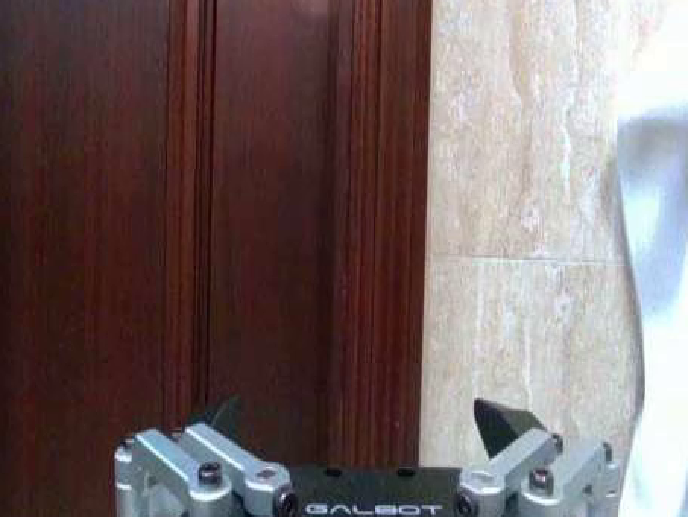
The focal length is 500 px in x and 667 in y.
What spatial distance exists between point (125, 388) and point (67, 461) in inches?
3.18

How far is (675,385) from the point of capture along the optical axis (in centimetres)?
45.5

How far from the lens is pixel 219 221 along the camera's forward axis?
50.5cm

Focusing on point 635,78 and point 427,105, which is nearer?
point 427,105

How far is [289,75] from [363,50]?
12.3 cm

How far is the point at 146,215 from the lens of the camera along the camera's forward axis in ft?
1.634

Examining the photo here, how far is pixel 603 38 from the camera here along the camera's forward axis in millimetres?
441

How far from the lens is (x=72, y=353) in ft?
1.629

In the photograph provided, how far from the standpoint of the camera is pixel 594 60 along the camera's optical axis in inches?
17.36

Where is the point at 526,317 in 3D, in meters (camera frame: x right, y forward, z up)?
(0.162, 0.443, -0.039)

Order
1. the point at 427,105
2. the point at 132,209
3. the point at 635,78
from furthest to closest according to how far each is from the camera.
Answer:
the point at 132,209 > the point at 635,78 > the point at 427,105

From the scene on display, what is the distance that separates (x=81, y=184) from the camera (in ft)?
1.604

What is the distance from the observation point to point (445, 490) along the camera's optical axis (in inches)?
5.55

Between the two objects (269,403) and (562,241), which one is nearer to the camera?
(562,241)

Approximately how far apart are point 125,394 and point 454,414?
1.077 ft

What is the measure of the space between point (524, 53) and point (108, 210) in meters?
0.412

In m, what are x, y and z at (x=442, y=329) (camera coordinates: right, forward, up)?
(0.086, 0.434, -0.046)

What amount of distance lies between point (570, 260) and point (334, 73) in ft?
0.818

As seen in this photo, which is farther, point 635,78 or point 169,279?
point 169,279

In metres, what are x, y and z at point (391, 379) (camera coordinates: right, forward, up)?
(0.039, 0.411, -0.074)

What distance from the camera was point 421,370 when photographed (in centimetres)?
41.1

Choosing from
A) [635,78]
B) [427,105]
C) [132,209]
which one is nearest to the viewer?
[427,105]

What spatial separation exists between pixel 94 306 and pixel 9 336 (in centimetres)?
8.6
